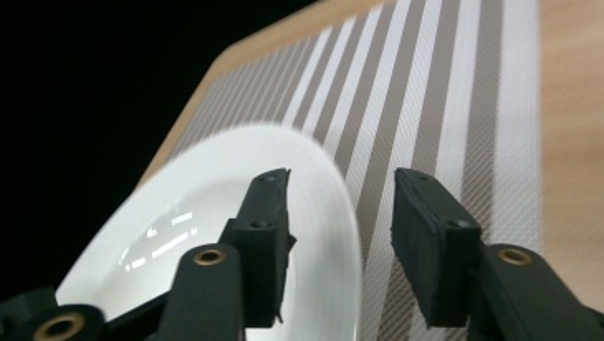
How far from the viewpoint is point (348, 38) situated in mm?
254

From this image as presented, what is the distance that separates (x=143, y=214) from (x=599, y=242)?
21.8 centimetres

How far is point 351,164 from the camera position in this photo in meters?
0.179

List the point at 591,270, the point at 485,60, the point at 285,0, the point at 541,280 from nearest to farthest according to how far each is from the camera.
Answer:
the point at 541,280, the point at 591,270, the point at 485,60, the point at 285,0

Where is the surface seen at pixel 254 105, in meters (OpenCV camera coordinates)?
(-0.038, -0.052, 0.287)

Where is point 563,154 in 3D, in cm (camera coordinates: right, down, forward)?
(8.7, -0.5, 11.7)

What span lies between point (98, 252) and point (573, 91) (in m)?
0.255

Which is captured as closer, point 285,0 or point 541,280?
point 541,280

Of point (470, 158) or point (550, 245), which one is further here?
point (470, 158)

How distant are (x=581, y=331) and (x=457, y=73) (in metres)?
0.140

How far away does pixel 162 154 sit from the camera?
1.143 ft

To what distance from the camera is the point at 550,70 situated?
0.455 ft

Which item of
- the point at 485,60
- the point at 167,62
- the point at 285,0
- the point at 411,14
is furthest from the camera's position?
the point at 285,0

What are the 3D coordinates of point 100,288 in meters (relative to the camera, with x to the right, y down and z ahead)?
(-0.118, 0.069, 0.211)

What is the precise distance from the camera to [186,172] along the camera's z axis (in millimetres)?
212

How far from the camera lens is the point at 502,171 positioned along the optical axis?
0.127 metres

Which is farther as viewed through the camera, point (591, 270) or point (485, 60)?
point (485, 60)

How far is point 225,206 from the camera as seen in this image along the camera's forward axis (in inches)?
7.70

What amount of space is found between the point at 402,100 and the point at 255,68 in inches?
7.19

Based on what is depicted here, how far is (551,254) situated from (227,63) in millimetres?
347

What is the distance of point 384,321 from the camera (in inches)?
4.84

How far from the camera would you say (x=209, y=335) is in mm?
53

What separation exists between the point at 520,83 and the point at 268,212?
4.84 inches
